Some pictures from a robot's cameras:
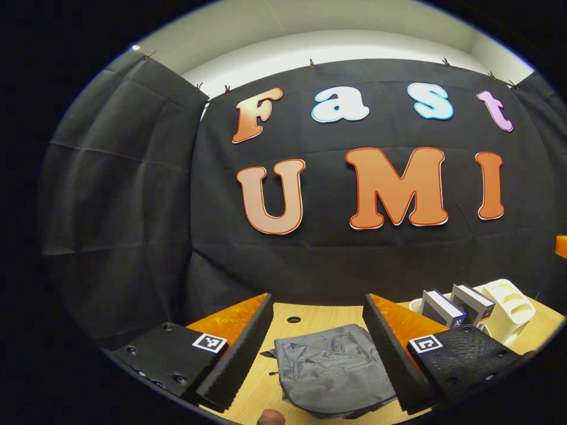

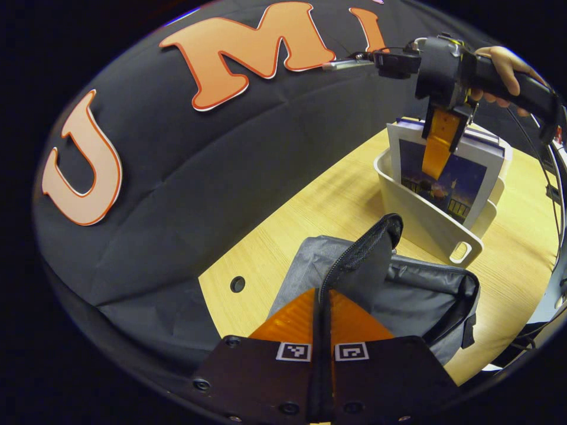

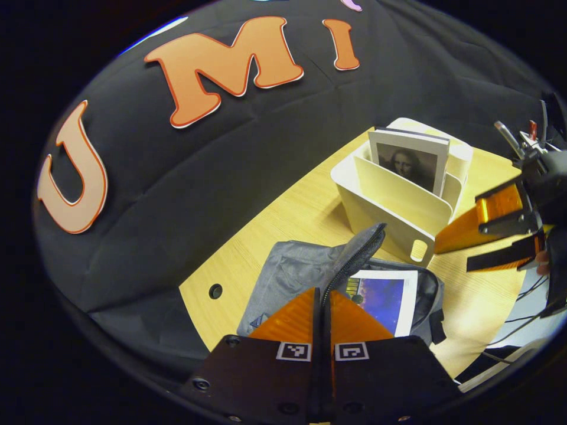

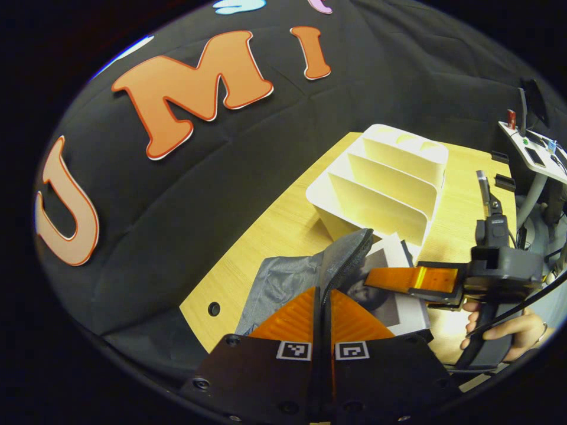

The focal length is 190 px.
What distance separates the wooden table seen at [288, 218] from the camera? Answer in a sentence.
The range from the camera to the wooden table seen at [288, 218] is 61.6 cm.

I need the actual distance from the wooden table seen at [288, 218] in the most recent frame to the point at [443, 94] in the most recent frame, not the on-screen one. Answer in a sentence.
The Euclidean distance from the wooden table seen at [288, 218] in the most recent frame to the point at [443, 94] in the most recent frame measures 118.8 cm.

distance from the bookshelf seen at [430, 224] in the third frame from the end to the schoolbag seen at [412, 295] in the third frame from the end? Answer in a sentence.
As the crow flies, the bookshelf seen at [430, 224] in the third frame from the end to the schoolbag seen at [412, 295] in the third frame from the end is 15.4 cm.

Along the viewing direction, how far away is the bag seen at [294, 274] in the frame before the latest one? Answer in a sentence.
From the lens, the bag seen at [294, 274] in the frame before the latest one is about 39.7 cm away.

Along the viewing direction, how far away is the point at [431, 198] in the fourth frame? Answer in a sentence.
The depth of the point at [431, 198] in the fourth frame is 33.7 cm.

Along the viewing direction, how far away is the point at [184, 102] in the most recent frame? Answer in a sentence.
Relative to the camera, the point at [184, 102] in the most recent frame sits at a depth of 32.3 cm.

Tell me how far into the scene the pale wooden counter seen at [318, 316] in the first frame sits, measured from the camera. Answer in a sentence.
The distance from the camera to the pale wooden counter seen at [318, 316] in the first frame is 66.4 cm.

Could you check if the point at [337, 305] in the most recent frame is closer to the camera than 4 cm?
No.

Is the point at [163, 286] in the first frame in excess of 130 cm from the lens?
No.

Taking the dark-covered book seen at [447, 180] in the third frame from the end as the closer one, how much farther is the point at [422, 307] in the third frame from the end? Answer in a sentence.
The point at [422, 307] in the third frame from the end is more remote from the camera than the dark-covered book seen at [447, 180] in the third frame from the end by 4.0 cm.

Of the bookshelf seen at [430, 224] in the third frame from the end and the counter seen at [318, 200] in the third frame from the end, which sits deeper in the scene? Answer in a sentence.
Between the bookshelf seen at [430, 224] in the third frame from the end and the counter seen at [318, 200] in the third frame from the end, the more distant from the lens is the counter.

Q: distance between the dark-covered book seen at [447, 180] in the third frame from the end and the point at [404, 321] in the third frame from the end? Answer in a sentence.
Measured in 3D, the distance from the dark-covered book seen at [447, 180] in the third frame from the end to the point at [404, 321] in the third frame from the end is 28.5 cm.

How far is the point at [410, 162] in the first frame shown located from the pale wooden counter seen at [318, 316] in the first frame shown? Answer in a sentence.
The actual distance between the point at [410, 162] in the first frame shown and the pale wooden counter seen at [318, 316] in the first frame shown is close to 78.7 cm.

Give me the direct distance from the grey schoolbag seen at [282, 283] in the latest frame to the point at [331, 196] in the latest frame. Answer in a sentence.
Going straight from the grey schoolbag seen at [282, 283] in the latest frame to the point at [331, 196] in the latest frame covers 26.5 cm.

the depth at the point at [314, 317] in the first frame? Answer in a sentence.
By my estimate, the point at [314, 317] in the first frame is 66.1 cm from the camera.

